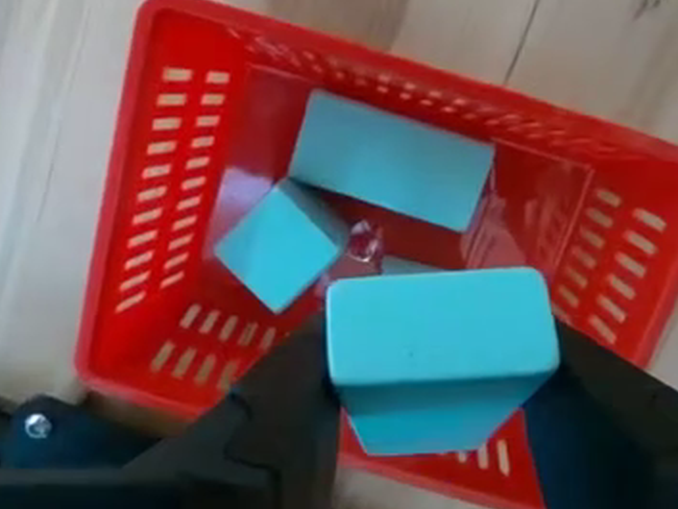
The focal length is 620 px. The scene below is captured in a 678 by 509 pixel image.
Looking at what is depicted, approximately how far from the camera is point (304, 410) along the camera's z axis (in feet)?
0.241

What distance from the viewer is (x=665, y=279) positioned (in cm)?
15.9

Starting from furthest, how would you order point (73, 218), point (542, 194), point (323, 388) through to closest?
point (73, 218), point (542, 194), point (323, 388)

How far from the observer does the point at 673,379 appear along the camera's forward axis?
22.8cm

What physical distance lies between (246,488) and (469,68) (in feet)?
0.587

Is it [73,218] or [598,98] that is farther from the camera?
[73,218]

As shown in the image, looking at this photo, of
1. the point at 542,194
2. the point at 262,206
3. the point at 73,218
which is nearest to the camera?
the point at 262,206

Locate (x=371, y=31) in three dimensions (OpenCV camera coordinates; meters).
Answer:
(0.011, -0.074, 0.204)

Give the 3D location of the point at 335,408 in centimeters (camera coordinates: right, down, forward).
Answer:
(0.0, 2.3, 9.3)

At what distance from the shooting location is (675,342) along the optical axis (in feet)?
0.734

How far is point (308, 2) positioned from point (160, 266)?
0.099m

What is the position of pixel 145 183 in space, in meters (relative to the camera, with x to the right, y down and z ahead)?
(-0.054, -0.020, 0.178)

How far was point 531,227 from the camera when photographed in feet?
0.705

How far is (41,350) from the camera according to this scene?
0.253 meters

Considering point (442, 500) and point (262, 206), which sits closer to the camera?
point (262, 206)

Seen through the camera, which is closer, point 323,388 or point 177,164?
point 323,388

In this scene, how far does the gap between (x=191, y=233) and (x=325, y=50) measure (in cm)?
8.8

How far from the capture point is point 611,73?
0.199 m

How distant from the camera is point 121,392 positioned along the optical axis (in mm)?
186

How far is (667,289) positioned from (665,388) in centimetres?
9.8

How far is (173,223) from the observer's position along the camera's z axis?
203mm

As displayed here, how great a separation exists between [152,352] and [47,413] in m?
0.061

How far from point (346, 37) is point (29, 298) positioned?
0.157 m
